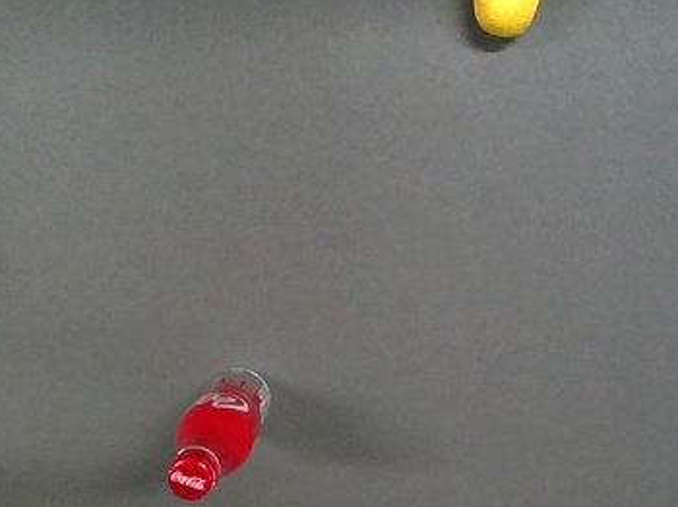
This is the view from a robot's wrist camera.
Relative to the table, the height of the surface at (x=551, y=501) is 0.0 centimetres.
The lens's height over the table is 60.5 centimetres.
